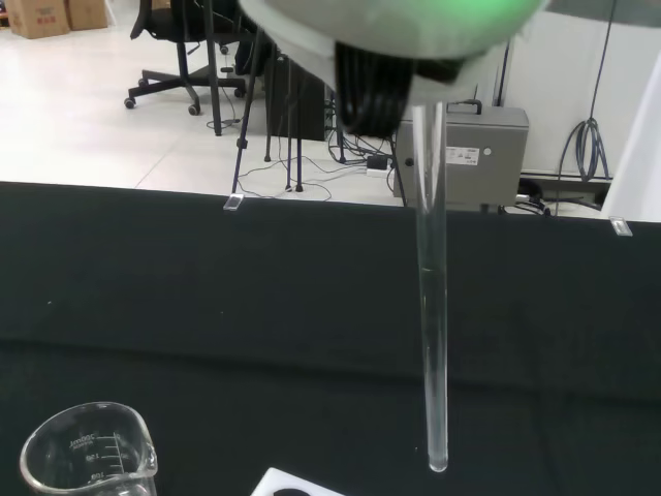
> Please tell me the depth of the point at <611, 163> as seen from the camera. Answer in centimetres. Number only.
245.7
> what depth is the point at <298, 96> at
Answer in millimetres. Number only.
2453
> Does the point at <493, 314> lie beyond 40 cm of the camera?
Yep
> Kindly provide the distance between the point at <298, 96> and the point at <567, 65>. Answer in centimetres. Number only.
99.6
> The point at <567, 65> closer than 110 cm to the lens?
Nope
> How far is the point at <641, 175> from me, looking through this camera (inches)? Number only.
76.5
